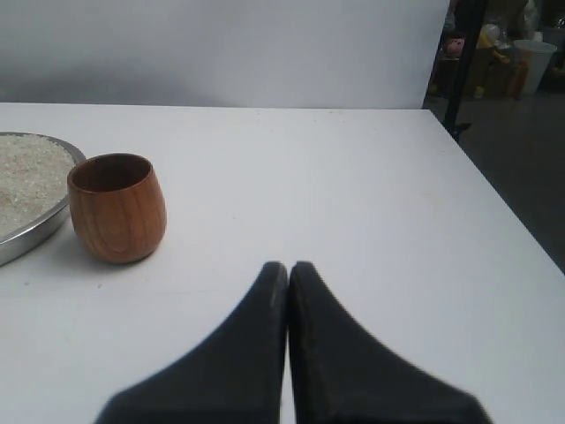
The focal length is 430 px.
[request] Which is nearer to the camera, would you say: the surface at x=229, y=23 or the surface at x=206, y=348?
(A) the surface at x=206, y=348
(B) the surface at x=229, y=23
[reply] (A) the surface at x=206, y=348
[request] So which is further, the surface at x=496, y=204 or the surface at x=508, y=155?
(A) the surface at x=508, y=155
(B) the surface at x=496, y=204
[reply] (A) the surface at x=508, y=155
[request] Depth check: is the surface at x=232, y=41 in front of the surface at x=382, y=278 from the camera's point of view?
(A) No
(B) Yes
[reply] (A) No
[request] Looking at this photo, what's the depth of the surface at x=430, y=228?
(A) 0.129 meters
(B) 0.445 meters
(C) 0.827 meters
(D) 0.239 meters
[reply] (B) 0.445 meters
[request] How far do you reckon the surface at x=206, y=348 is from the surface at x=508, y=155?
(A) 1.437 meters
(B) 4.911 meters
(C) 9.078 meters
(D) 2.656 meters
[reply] (D) 2.656 meters
